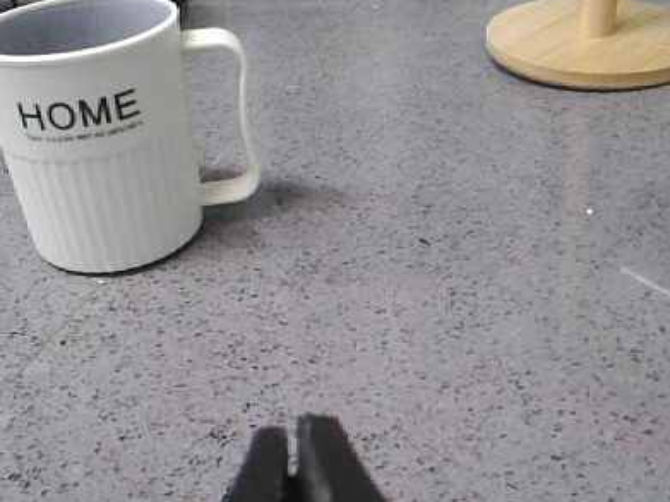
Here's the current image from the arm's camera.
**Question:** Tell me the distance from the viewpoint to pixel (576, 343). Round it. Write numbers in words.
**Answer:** twenty-nine centimetres

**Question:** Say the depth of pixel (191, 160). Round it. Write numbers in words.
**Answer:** thirty-five centimetres

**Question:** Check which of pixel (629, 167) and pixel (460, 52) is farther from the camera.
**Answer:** pixel (460, 52)

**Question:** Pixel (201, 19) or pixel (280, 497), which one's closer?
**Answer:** pixel (280, 497)

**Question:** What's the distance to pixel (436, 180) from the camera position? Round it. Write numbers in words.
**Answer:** forty centimetres

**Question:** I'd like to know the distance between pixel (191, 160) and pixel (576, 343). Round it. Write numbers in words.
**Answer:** seventeen centimetres

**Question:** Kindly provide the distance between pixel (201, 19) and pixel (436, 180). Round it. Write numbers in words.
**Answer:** thirty-three centimetres

